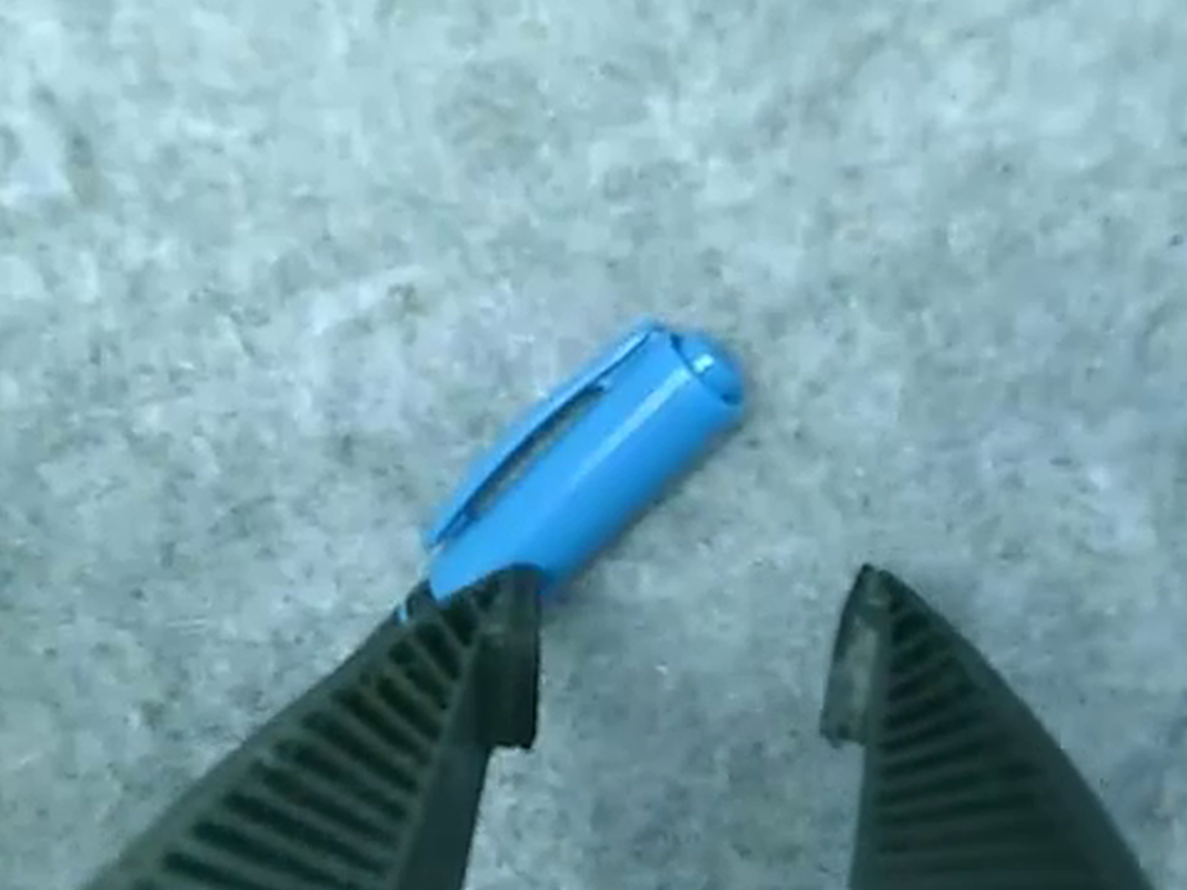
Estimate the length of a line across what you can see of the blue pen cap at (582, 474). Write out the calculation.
Actual size ≈ 1.5 cm
Opposite edges: (528, 415), (625, 521)
Size in pixels = sqrt((625 - 528)^2 + (521 - 415)^2) = 144 px
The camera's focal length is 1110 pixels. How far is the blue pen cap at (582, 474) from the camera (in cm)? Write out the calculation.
Distance = focal length * actual size / size in pixels = 1110 * 1.5 / 144 = 11.6 cm
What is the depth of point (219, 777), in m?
0.092
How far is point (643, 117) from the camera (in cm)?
11.1
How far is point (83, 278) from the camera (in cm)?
12.1
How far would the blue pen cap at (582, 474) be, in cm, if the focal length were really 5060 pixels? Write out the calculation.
Distance = focal length * actual size / size in pixels = 5060 * 1.5 / 144 = 52.7 cm
